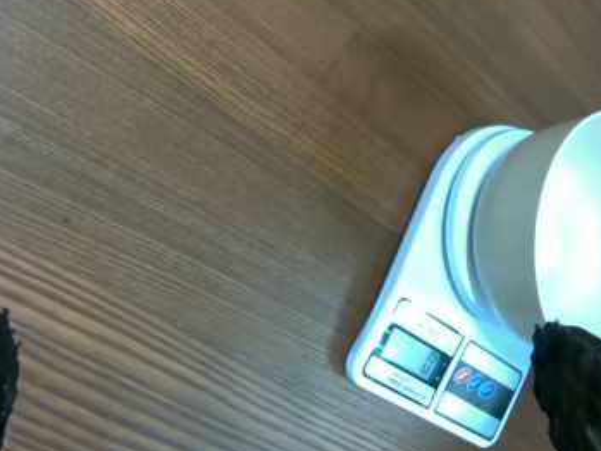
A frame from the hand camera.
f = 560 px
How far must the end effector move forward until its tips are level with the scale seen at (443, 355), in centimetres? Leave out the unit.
20.7
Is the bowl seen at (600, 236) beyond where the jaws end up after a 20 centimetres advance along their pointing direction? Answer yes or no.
Yes
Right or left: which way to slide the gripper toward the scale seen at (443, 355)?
right
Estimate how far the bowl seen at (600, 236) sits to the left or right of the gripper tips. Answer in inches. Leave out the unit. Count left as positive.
-9.2
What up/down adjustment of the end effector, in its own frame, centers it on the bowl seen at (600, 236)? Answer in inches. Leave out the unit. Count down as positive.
6.6
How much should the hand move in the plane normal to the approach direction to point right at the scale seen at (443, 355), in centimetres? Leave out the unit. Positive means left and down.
[-10.5, 21.8]
